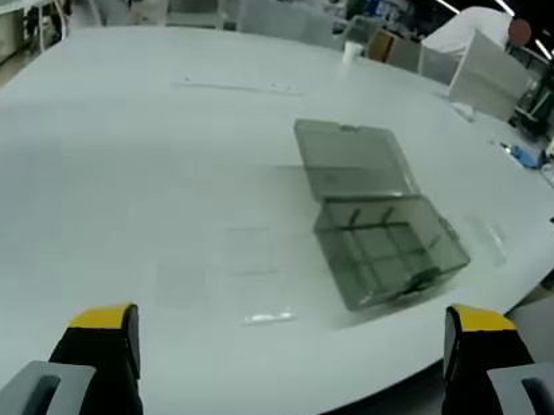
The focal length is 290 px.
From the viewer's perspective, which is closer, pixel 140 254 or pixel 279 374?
pixel 279 374

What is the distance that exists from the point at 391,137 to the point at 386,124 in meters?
0.249

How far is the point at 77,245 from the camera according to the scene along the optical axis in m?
0.236

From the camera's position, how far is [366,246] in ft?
1.068

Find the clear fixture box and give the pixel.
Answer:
(385,245)

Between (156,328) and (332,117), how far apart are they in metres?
0.509

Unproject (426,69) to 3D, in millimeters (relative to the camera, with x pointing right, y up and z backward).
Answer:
(872, 796, -1350)

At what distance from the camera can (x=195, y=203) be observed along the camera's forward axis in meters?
0.317

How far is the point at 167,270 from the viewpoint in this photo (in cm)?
24.9

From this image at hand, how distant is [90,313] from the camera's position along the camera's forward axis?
84 millimetres

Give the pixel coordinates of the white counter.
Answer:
(117,159)

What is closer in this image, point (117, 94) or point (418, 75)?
point (117, 94)

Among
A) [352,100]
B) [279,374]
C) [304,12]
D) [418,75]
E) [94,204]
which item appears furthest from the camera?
[418,75]

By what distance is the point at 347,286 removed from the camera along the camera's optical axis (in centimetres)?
27.5

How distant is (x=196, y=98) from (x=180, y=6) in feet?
5.419

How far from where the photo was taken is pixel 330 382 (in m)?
0.206

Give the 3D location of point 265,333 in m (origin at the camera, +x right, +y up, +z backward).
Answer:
(-0.011, -0.110, -0.230)

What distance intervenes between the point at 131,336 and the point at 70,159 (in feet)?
1.134

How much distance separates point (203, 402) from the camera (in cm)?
17.5
